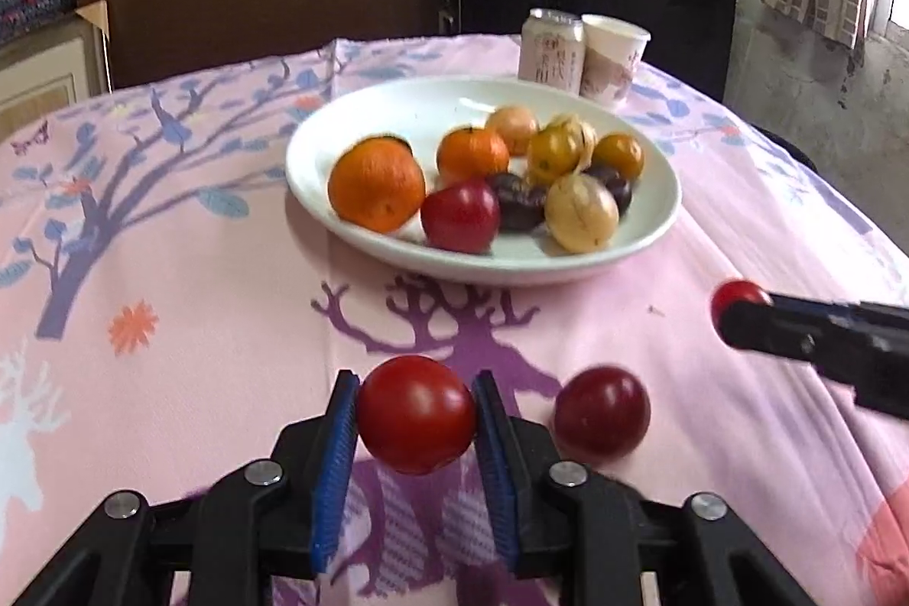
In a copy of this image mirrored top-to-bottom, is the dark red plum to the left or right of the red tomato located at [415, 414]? right
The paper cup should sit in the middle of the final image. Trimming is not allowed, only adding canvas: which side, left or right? right
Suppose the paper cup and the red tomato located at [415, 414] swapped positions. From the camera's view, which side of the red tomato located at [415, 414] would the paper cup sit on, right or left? left
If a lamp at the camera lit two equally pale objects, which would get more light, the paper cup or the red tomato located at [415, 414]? the red tomato
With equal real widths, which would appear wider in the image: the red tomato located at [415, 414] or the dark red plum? the red tomato
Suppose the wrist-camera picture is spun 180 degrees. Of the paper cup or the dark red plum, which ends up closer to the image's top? the dark red plum
